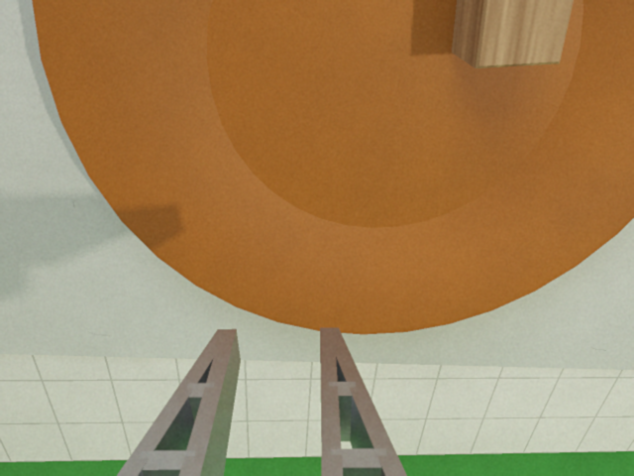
From this vantage point, how far off is the point at [114, 229]? (Unit: millimeters) Format: JSON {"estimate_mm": 206}
At what distance from the camera does the point at [476, 300] appear? (Unit: millimeters) Format: JSON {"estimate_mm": 216}
Which of the two, the block near [510, 32] or the plate near [347, 151], is further from the camera? Format: JSON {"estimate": "plate"}
What depth does the camera see the point at [262, 265] at? (Unit: millimeters) Format: JSON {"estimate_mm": 204}
Give me the depth of the point at [92, 124]. (Unit: millimeters) Format: JSON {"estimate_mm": 164}
The block near [510, 32] from the plate near [347, 151], distance? (Unit: millimeters) Format: JSON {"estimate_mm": 71}
